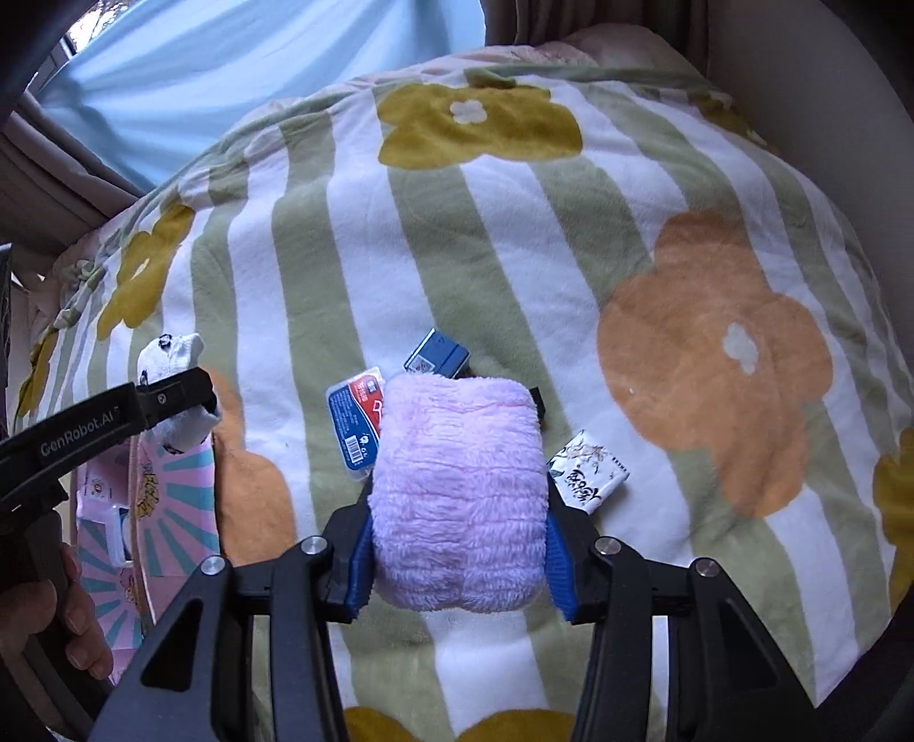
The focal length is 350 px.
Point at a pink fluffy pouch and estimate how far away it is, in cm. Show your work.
Location: (458, 500)
Edge pixels: (373, 491), (547, 496)
Size in the image = sqrt((547 - 373)^2 + (496 - 491)^2) = 174 px
Actual size: about 5.0 cm
Depth = focal length * actual size / size in the image = 350 * 5.0 / 174 = 10.1 cm
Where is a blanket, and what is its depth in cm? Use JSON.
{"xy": [617, 248], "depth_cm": 26.7}
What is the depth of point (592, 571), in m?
0.07
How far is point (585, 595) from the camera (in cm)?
6.5
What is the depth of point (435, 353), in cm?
24.8
